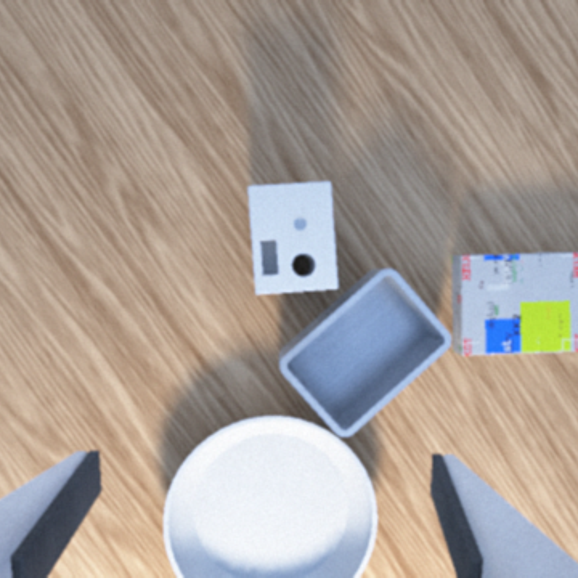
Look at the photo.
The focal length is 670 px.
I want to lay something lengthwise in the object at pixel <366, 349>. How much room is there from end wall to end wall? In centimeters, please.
9cm.
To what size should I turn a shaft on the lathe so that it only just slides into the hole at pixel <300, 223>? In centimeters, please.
1cm.
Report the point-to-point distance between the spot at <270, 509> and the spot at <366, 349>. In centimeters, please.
14cm.
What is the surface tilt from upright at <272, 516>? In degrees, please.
90°.
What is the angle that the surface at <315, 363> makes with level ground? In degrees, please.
0°.
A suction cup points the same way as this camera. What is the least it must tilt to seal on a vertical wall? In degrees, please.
88°.
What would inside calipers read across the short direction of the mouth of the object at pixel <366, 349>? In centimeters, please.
6cm.
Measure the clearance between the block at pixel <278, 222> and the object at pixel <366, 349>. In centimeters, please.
1cm.
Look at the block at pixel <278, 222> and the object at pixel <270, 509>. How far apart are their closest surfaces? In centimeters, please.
9cm.
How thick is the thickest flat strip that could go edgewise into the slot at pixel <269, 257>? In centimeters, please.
1cm.
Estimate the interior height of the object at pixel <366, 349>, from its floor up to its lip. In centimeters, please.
5cm.
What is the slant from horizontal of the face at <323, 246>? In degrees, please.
0°.
